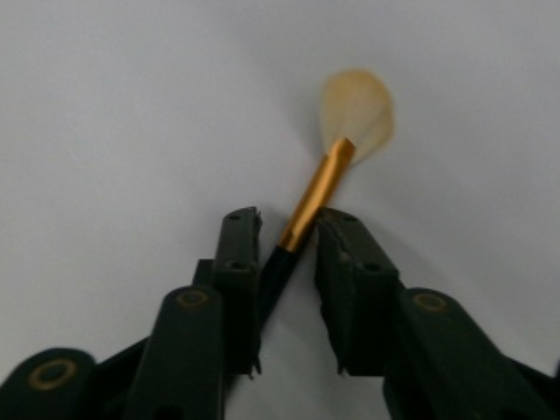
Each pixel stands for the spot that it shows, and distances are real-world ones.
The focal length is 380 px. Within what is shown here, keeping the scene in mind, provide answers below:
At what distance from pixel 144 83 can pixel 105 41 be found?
0.76 inches

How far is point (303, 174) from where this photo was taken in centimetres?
11.6

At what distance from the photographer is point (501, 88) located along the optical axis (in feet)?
0.397

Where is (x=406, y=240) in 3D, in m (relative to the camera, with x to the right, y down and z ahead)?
(0.037, 0.009, 0.115)

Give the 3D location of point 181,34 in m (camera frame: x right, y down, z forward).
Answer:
(-0.031, -0.056, 0.118)

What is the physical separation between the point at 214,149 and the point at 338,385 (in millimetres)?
78

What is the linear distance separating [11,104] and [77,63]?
0.025 meters

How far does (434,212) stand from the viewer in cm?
11.6

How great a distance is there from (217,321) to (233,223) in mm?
29

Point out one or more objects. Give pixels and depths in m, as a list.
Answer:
- paintbrush [315,205]: 0.113 m

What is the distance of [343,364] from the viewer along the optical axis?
7.6 cm

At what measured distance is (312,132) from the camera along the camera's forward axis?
117 mm

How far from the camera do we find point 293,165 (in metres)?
0.116

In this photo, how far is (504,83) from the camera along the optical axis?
4.78 inches

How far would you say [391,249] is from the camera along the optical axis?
0.115m
